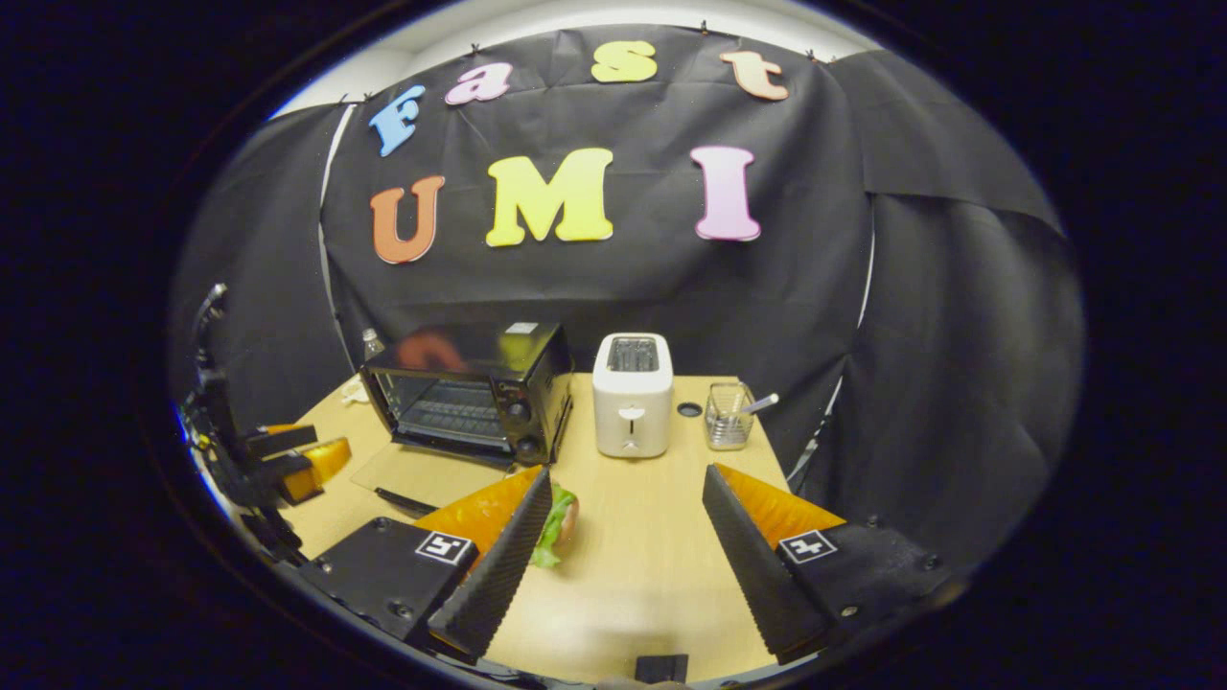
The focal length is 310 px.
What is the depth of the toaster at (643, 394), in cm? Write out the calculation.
Actual size ≈ 11.1 cm
Opposite edges: (592, 394), (672, 394)
Size in pixels = 672 - 592 = 80 px
Distance = focal length · actual size / size in pixels = 310 · 11.1 / 80 = 43.0 cm
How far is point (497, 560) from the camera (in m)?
0.065
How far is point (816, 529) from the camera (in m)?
0.069
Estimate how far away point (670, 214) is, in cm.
66.1
